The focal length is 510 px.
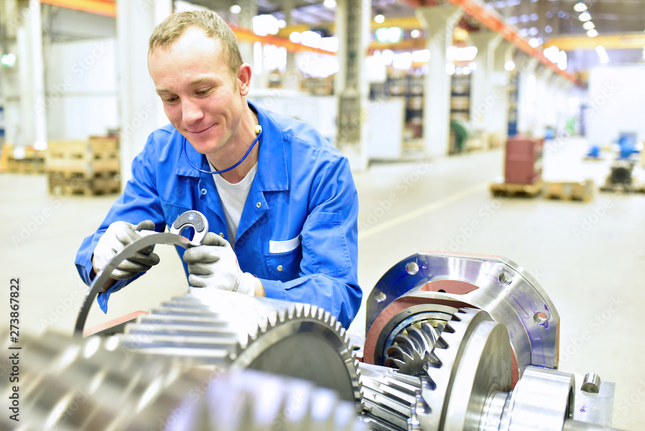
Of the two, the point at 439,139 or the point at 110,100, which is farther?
the point at 439,139

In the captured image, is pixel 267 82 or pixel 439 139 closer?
pixel 439 139

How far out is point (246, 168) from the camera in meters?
1.64

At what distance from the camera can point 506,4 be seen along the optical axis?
19609 millimetres

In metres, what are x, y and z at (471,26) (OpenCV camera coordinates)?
(4.80, -6.06, 16.53)

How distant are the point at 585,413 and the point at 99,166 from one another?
7120mm

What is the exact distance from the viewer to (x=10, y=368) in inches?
24.9

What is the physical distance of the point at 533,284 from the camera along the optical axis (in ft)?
4.31

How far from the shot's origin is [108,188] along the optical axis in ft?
23.7

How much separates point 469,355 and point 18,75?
496 inches

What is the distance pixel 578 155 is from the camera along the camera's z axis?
50.3ft

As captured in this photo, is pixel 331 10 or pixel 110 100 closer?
pixel 110 100

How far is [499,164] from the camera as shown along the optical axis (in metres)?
12.3

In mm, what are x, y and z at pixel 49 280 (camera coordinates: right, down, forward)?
(-1904, 456, 3588)

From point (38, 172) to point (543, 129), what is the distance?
2210cm

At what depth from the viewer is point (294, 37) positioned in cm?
1781

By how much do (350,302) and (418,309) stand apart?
243 millimetres

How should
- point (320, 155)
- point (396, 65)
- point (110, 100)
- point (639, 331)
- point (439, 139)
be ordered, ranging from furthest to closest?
point (396, 65) > point (439, 139) > point (110, 100) > point (639, 331) > point (320, 155)

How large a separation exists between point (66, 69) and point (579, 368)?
1197 cm

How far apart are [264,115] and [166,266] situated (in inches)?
105

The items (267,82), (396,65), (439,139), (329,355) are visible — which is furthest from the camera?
(396,65)

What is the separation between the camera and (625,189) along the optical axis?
7.80m

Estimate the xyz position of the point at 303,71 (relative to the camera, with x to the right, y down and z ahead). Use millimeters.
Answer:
(-752, -5673, 20344)
